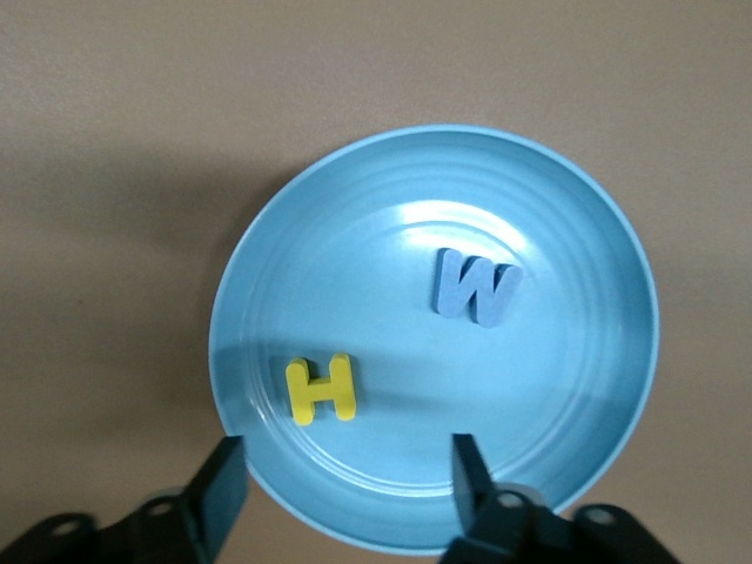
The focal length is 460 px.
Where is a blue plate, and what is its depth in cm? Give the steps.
Location: (333, 273)
Edge pixels: (219, 409), (646, 260)
Span in pixels = √((646 - 219)² + (409 - 260)²) = 452 px
True span ≈ 19.4 cm
Depth = focal length · true span / span in pixels = 460 · 19.4 / 452 = 19.7 cm
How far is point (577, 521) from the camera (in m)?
0.10
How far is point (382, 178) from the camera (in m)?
0.19
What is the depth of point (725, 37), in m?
0.20
